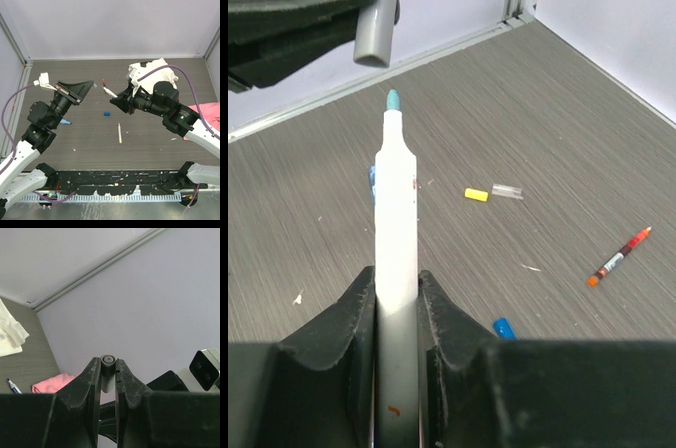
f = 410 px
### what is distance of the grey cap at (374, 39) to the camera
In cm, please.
12.9 cm

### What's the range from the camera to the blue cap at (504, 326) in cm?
46.2 cm

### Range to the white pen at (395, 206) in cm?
11.2 cm

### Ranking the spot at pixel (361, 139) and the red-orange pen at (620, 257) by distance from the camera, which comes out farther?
the spot at pixel (361, 139)

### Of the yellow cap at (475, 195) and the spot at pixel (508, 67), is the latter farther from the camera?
yes

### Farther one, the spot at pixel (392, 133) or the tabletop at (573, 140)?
the tabletop at (573, 140)

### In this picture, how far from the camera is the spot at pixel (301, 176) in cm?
59.1 cm

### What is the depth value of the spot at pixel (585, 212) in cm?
56.6 cm

